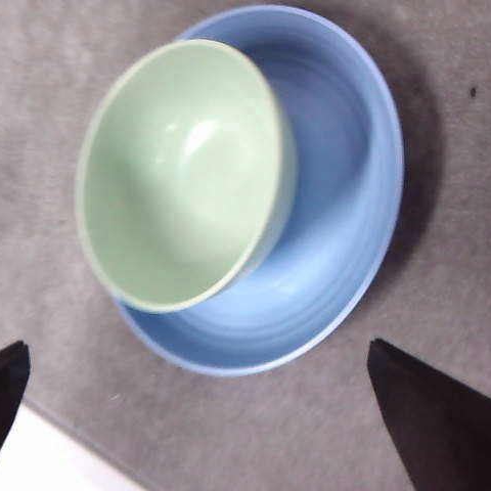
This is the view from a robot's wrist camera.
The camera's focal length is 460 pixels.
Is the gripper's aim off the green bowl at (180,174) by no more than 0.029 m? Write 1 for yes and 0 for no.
1
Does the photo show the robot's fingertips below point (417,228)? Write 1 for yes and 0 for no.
1.
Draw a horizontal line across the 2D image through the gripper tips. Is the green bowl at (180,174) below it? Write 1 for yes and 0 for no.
0.
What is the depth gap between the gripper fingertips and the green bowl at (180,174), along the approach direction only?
18.5 cm.
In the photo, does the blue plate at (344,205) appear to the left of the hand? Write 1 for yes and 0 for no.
0
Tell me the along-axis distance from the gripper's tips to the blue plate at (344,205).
11.9 cm.
